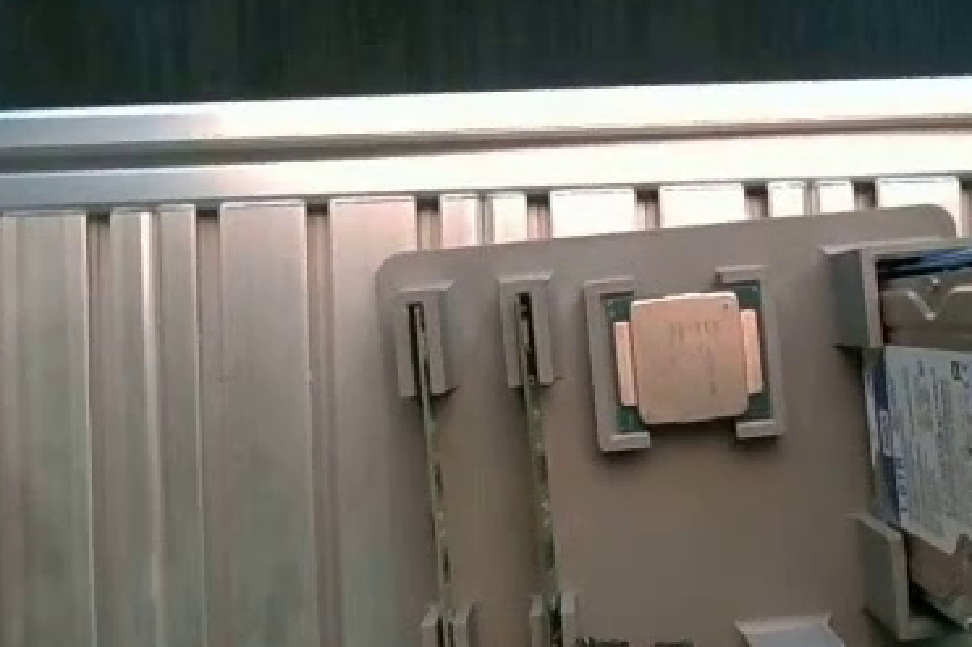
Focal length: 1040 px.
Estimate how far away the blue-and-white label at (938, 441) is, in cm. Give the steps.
True size ~ 5.8 cm
Edges: (929, 348), (950, 551)
Apparent size = sqrt((950 - 929)**2 + (551 - 348)**2) = 204 px
Distance = focal length * true size / apparent size = 1040 * 5.8 / 204 = 29.6 cm
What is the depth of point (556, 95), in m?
0.380
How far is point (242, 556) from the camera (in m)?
0.369
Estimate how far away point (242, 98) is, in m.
1.212
